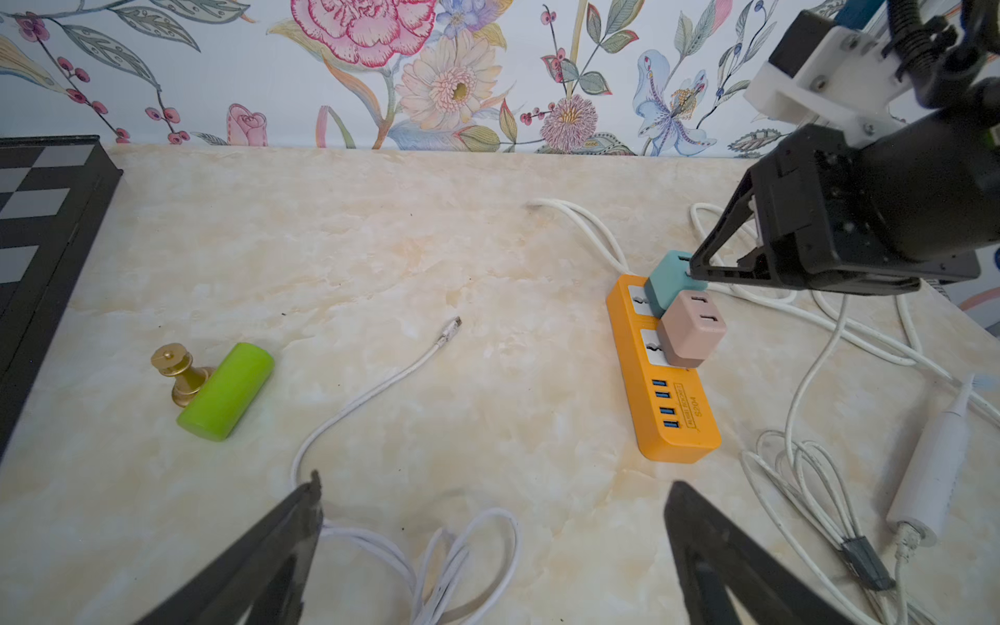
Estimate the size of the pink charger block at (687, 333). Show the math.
True size ≈ 5.3 cm
Opposite edges: (667, 360), (711, 301)
Size in pixels = √((711 − 667)² + (360 − 301)²) = 74 px
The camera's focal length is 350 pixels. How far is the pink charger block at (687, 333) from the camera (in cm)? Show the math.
Depth = focal length × true size ÷ size in pixels = 350 × 5.3 ÷ 74 = 25.1 cm
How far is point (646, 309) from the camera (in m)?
0.317
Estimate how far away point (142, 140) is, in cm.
43.9
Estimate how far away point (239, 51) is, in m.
0.397
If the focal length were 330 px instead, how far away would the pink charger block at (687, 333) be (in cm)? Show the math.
Depth = focal length × true size ÷ size in pixels = 330 × 5.3 ÷ 74 = 23.6 cm
